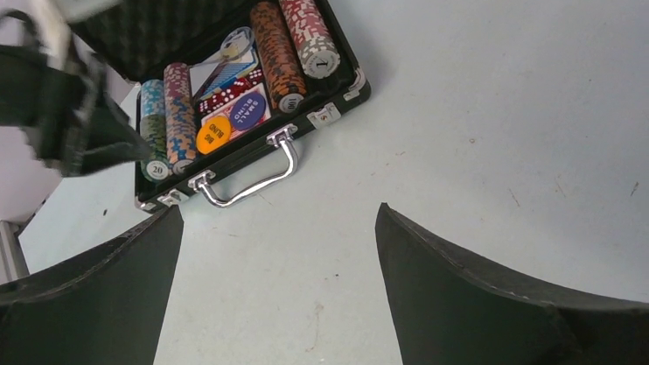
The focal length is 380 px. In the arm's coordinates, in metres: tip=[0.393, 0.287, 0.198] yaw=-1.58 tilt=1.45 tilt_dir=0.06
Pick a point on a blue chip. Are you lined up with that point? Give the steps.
Blue chip: pixel (248, 110)
Going straight down, the gripper lands at: (401, 302)
Error right in the image ≈ -0.126 m
Error up in the image ≈ 0.213 m
Image right, in the arm's axes = (cos(yaw), sin(yaw)) = (cos(-1.58), sin(-1.58)) = (-0.009, -1.000)
Image up, in the arm's axes = (-sin(yaw), cos(yaw)) = (1.000, -0.009)
Move = error right · image right + error up · image up = -0.126 · (-0.009, -1.000) + 0.213 · (1.000, -0.009) = (0.214, 0.124) m
Target = tip + move = (0.393, 0.287) + (0.214, 0.124) = (0.607, 0.411) m
Distance to move = √(0.214² + 0.124²) = 0.247 m
Lined up (within 0.02 m)? 0.247 ≥ 0.02, so no
